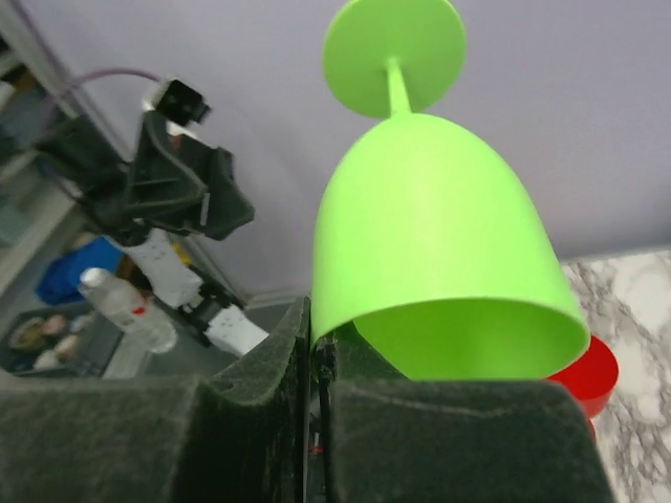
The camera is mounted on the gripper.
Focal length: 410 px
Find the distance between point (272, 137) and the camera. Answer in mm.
612 mm, roughly.
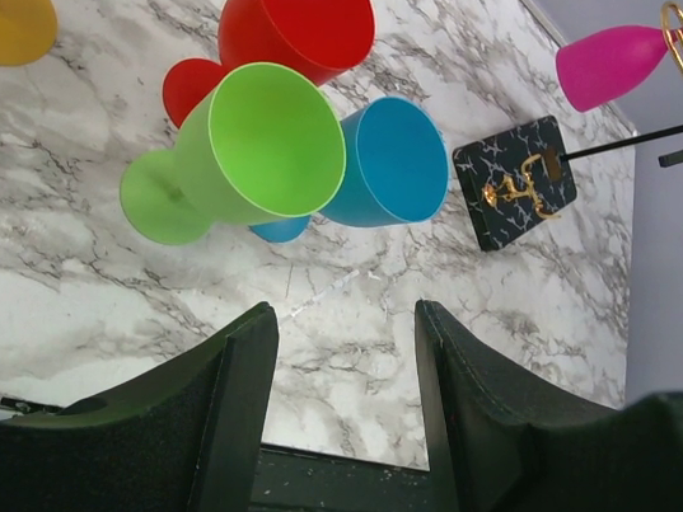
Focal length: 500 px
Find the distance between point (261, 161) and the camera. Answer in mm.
329 mm, roughly.
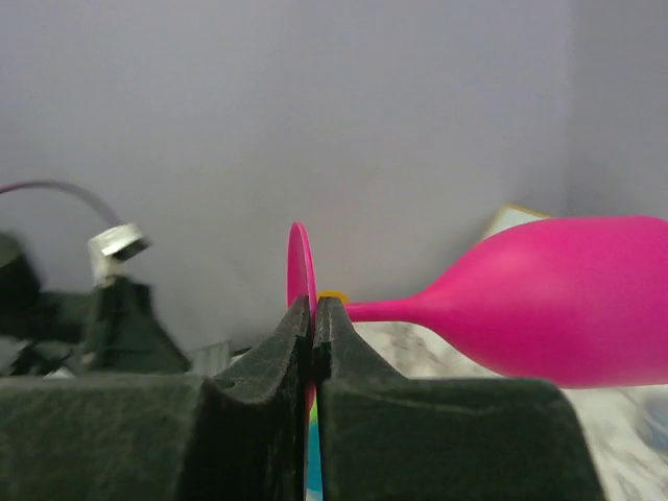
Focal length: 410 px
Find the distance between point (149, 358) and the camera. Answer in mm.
437 mm, roughly.
